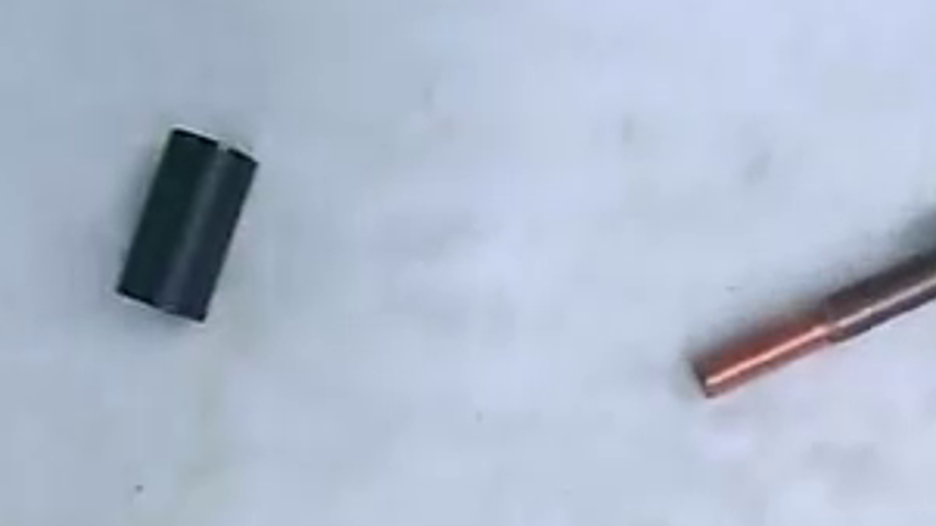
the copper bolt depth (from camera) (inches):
10.4
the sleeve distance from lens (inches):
10.3
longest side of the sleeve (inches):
1.3
